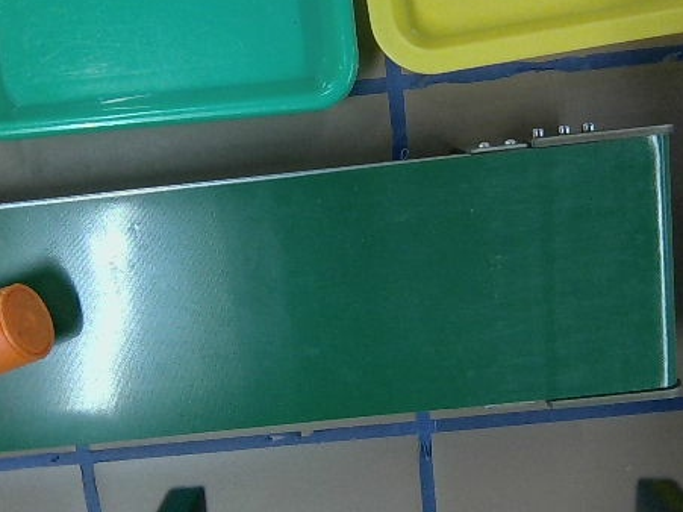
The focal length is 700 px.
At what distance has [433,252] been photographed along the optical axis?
1.325ft

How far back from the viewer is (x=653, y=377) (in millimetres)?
412

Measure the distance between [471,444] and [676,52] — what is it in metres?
0.30

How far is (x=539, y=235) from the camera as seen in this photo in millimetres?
399

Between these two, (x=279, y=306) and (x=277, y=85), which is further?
(x=277, y=85)

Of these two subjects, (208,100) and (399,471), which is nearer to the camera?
(208,100)

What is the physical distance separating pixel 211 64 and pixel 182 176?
2.98 inches

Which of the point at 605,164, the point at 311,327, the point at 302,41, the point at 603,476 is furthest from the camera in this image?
the point at 603,476

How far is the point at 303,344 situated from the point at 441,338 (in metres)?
0.08

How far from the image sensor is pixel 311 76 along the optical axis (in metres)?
0.45

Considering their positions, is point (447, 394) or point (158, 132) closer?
point (447, 394)

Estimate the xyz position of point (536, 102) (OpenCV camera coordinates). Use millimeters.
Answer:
(127, -100, 451)

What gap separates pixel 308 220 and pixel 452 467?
223 millimetres

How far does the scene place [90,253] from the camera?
41.5cm

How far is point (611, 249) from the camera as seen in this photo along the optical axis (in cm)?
39.9

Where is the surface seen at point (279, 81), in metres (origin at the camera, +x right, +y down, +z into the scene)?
(-0.040, -0.112, 0.453)

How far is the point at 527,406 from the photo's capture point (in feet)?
1.62

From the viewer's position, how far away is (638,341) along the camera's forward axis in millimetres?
408

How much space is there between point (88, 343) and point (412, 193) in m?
0.21

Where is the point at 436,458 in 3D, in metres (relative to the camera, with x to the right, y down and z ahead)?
(0.069, 0.145, 0.506)

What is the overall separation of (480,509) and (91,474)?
0.932 ft

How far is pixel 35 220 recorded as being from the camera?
0.41 meters

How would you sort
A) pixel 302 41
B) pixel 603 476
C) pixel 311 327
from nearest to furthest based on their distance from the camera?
pixel 311 327 → pixel 302 41 → pixel 603 476
